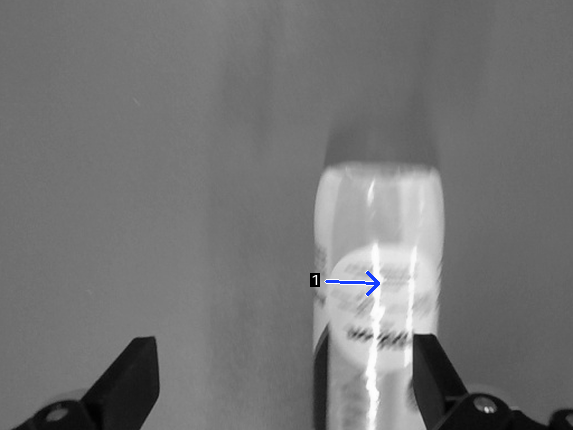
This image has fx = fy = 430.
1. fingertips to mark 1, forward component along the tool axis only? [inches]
roughly 2.6in
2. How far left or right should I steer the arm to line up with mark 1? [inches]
right by 1.8in
